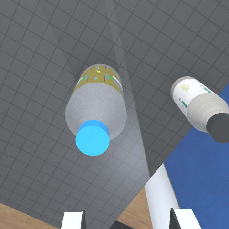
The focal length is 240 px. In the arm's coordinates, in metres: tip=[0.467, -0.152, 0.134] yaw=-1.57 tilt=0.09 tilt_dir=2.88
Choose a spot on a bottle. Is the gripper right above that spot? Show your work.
Bottle: at (96, 109)
Going straight down, the gripper lands at: (118, 120)
Gap right in the image ≈ -0.022 m
Gap up in the image ≈ 0.016 m
Image right, in the arm's axes = (cos(yaw), sin(yaw)) = (cos(-1.57), sin(-1.57)) = (0.001, -1.000)
Image up, in the arm's axes = (-sin(yaw), cos(yaw)) = (1.000, 0.001)
Move = gap right · image right + gap up · image up = -0.022 · (0.001, -1.000) + 0.016 · (1.000, 0.001) = (0.016, 0.022) m
Target = tip + move = (0.467, -0.152) + (0.016, 0.022) = (0.483, -0.130) m
Length of the move = √(0.016² + 0.022²) = 0.027 m
Lined up (within 0.02 m)? 0.027 ≥ 0.02, so no
